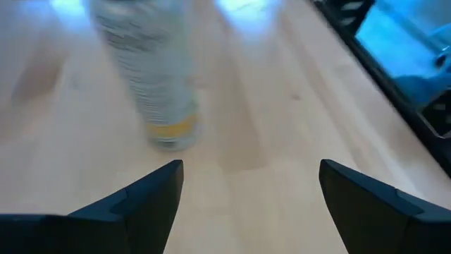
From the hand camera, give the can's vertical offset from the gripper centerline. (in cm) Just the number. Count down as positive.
-6.7
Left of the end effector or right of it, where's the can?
left
